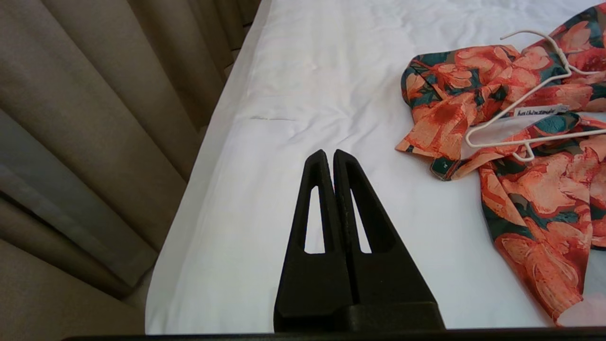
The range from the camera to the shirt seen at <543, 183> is 30.7 centimeters.
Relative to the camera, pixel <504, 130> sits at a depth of 35.5 centimeters.
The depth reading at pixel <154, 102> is 96.9 centimeters.
